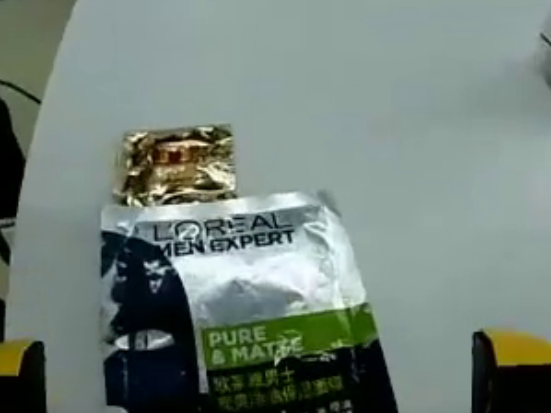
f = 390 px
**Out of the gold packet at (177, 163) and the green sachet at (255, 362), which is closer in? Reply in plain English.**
I'd say the green sachet.

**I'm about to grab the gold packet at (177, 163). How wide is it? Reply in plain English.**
About 6 centimeters.

